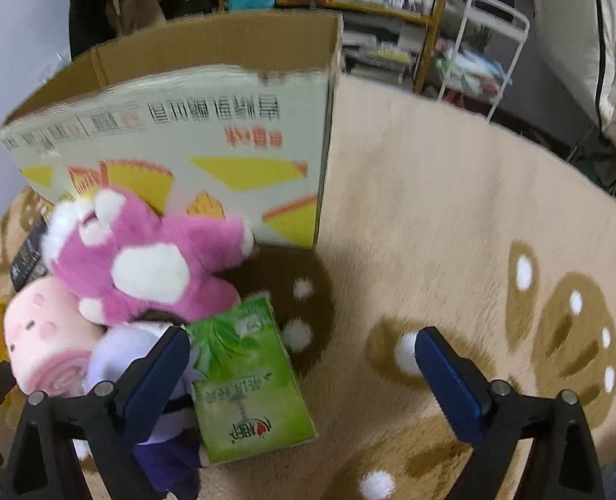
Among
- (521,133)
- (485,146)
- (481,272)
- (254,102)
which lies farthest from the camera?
(521,133)

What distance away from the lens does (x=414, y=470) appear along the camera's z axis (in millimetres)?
117

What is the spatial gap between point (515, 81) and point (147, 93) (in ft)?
4.486

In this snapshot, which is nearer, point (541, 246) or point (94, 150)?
point (94, 150)

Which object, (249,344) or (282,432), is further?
(249,344)

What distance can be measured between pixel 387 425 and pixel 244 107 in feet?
0.561

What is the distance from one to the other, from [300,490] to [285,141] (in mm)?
176

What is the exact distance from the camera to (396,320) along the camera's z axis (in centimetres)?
16.2

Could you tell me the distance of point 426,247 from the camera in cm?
18.6

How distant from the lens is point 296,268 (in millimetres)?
174

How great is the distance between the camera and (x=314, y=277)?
0.561 feet

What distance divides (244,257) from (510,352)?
0.188 m

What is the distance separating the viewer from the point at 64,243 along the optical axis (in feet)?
0.370

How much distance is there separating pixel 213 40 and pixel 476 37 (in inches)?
37.40

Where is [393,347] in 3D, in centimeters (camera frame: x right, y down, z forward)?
(5.1, 5.8, 15.4)

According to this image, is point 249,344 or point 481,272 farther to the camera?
point 481,272

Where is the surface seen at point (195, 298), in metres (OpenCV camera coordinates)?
(-0.060, 0.026, 0.141)

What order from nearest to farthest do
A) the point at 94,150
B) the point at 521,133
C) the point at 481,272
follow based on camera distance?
1. the point at 94,150
2. the point at 481,272
3. the point at 521,133

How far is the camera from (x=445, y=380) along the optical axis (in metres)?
0.080

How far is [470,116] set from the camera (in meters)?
0.294

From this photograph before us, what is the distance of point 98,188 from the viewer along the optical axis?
145 mm

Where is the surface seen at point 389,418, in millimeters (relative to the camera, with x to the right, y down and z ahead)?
(46, 95, 133)

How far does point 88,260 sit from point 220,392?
0.312 ft
